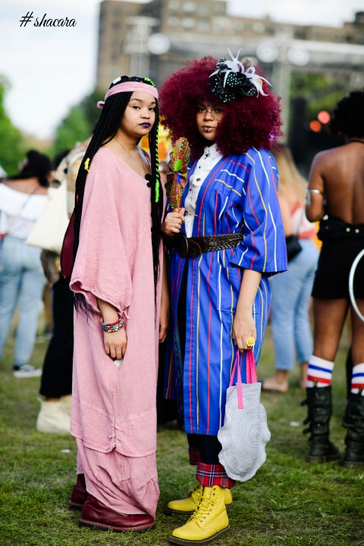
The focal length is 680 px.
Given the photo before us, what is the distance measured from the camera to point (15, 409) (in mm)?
5234

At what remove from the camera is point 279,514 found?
3271 mm

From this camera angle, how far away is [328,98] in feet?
109

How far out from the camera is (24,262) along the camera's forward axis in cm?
639

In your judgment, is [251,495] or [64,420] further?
[64,420]

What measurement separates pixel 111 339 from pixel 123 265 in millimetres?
313

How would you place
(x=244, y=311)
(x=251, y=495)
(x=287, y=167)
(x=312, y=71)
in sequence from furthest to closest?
(x=312, y=71)
(x=287, y=167)
(x=251, y=495)
(x=244, y=311)

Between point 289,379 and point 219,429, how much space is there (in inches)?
162

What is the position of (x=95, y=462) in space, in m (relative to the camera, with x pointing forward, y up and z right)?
(2.93, -0.81, -0.37)

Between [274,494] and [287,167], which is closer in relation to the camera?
[274,494]

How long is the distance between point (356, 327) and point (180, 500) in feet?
5.18

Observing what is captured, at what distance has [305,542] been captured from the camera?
2936 millimetres

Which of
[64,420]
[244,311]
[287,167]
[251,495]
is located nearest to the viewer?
[244,311]

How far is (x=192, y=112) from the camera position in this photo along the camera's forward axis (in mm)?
3213

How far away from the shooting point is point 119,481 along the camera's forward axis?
2.92 m

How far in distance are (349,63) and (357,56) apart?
0.30 metres

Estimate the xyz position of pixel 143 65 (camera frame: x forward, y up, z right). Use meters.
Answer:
(18.72, 5.67, -1.05)

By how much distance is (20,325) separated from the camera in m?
6.42

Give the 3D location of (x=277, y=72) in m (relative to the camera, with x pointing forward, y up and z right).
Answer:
(18.20, 5.34, 2.53)

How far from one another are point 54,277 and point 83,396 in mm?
1923

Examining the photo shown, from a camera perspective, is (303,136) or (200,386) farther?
(303,136)

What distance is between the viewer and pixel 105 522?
295 cm

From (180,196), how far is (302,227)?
3287mm
